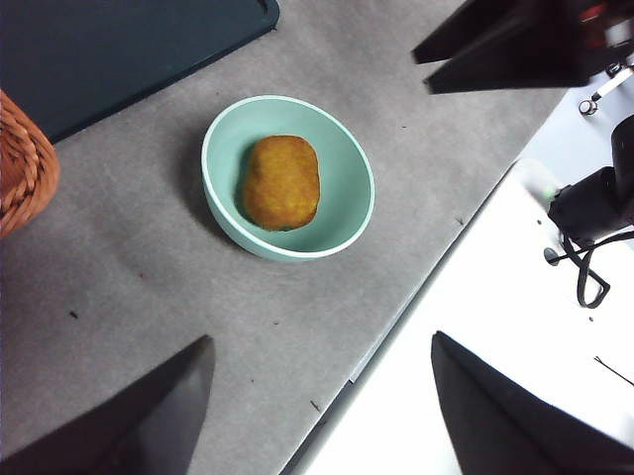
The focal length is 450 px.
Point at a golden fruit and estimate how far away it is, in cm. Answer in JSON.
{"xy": [282, 182], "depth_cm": 30.5}
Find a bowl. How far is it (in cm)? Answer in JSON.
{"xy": [220, 147], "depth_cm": 30.6}
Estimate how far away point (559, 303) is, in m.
0.432
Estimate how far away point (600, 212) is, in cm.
42.2
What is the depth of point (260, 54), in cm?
39.8
